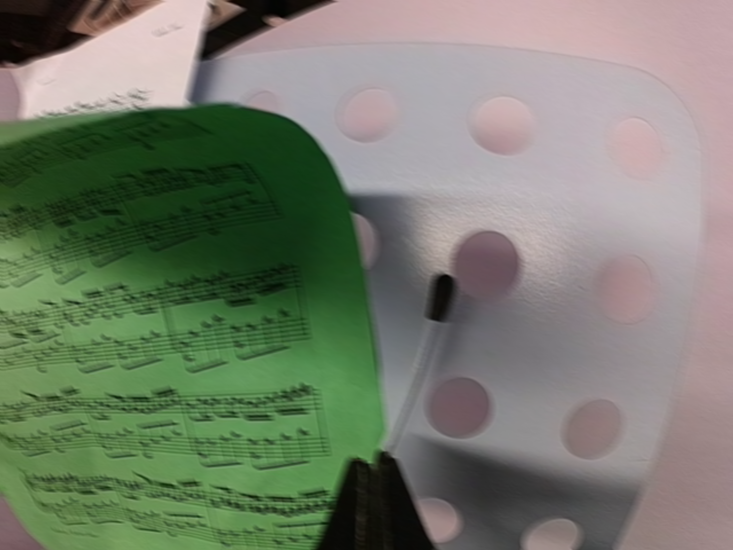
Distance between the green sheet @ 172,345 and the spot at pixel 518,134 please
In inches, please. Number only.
4.8
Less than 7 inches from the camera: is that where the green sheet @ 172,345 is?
yes
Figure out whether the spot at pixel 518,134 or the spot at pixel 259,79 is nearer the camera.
spot at pixel 518,134
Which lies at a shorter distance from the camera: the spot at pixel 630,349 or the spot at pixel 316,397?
spot at pixel 630,349
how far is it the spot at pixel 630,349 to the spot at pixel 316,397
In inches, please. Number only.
3.8
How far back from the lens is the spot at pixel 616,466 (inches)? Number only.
3.7
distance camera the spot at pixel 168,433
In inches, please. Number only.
4.4
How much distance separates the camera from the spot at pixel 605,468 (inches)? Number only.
3.8
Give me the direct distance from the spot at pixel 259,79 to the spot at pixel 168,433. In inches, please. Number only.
5.1
